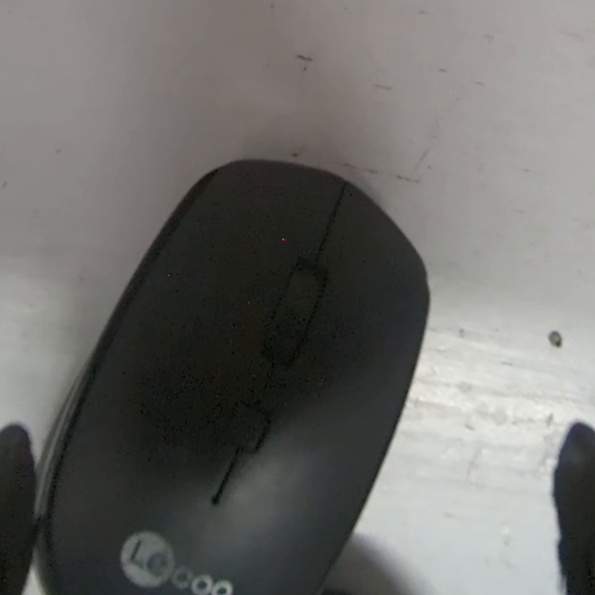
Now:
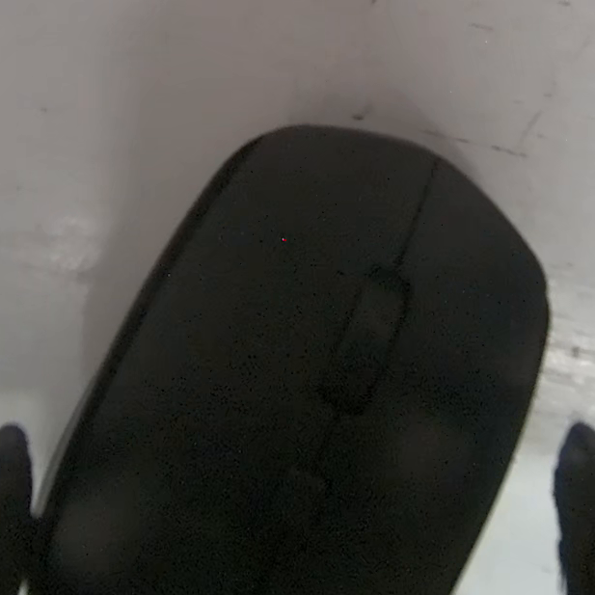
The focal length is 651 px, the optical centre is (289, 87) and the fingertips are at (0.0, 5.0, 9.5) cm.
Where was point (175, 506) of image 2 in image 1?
[152, 441]
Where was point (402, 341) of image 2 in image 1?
[321, 313]
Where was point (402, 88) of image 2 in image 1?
[326, 133]
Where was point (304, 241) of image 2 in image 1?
[251, 240]
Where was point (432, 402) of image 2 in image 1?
[343, 358]
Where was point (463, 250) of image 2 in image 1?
[365, 248]
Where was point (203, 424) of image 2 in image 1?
[179, 373]
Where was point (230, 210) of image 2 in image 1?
[195, 222]
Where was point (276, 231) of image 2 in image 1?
[231, 233]
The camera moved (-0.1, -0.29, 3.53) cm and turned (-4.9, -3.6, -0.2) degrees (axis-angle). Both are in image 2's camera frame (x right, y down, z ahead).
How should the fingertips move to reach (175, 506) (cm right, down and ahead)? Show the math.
Same point in image 1: (152, 441)
Lens distortion: small
With the camera's turn undone = (152, 441) rotated by (4.9, 3.6, 0.2) degrees = (198, 368)
Disparity in y = 368 - 506 = -138 px
Pixels from centre = 368 - 87 = 281 px
Depth = (focal length · move down - pixels from centre · move ahead) / disparity = (651 · (-0.29) - 281 · 3.53) / (-138) = (-188.79 - 991.93) / (-138) = -1180.72 / (-138) = 8.6 cm
Right of the camera ≈ -1.5 cm
Down from the camera ≈ 5.2 cm
Offset = (right, down, depth) - fingertips = (-1.5, 5.2, 8.6) - (0.0, 5.0, 9.5) = (-1.5, 0.2, -0.9) cm
If I closed now, would that point be between the fingertips? yes
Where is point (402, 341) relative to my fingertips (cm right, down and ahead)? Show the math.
Same point in image 1: (321, 313)
Lens distortion: small
With the camera's turn undone = (321, 313) rotated by (4.9, 3.6, 0.2) degrees = (360, 253)
Disparity in y = 253 - 341 = -88 px
Pixels from centre = 253 - 87 = 166 px
Depth = (focal length · move down - pixels from centre · move ahead) / disparity = (651 · (-0.29) - 166 · 3.53) / (-88) = (-188.79 - 585.98) / (-88) = -774.77 / (-88) = 8.8 cm
Right of the camera ≈ 1.5 cm
Down from the camera ≈ 3.2 cm
Offset = (right, down, depth) - fingertips = (1.5, 3.2, 8.8) - (0.0, 5.0, 9.5) = (1.5, -1.8, -0.7) cm
If I closed now, would that point be between the fingertips? no
